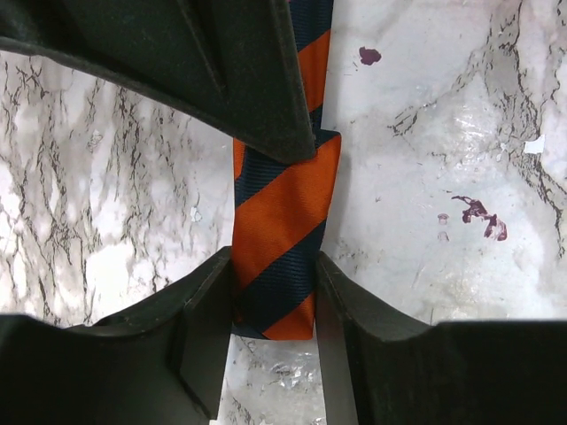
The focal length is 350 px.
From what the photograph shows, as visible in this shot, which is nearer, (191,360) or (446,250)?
(191,360)

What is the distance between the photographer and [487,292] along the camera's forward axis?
139 millimetres

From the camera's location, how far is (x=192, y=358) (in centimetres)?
8.1

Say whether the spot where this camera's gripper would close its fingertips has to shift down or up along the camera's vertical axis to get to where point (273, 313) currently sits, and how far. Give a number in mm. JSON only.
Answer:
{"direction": "down", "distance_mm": 19}

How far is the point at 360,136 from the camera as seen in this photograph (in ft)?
0.49

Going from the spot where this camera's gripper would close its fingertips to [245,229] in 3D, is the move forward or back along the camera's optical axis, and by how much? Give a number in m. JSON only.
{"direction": "back", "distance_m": 0.020}

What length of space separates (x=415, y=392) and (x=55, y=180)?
20.3 centimetres

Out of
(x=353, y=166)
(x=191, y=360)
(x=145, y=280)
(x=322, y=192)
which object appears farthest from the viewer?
(x=145, y=280)

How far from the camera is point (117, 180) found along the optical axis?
0.17 m

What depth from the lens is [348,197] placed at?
0.496 ft

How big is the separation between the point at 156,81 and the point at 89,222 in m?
0.11

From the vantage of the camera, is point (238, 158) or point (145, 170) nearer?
point (238, 158)

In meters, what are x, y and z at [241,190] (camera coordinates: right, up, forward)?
(-0.017, 0.010, 0.130)

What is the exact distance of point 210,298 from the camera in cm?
9.9

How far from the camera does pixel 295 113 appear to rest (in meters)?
0.11

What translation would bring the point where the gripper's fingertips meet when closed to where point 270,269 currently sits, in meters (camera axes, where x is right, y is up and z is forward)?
(0.001, -0.001, -0.018)

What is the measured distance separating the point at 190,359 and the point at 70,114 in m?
0.16

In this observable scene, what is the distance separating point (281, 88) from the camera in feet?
0.34

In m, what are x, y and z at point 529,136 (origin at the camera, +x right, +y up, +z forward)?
(0.097, 0.032, 0.137)

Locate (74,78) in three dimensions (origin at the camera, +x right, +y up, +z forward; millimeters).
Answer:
(-112, 73, 181)

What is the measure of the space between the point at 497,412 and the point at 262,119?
0.321ft

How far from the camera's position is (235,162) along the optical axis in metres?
0.14

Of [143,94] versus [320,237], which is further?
[320,237]

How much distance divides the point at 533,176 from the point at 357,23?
0.319 ft

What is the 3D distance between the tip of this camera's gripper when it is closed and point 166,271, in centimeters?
5.6

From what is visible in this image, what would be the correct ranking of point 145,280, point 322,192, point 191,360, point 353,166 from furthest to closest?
point 145,280
point 353,166
point 322,192
point 191,360

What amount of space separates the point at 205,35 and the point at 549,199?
5.47 inches
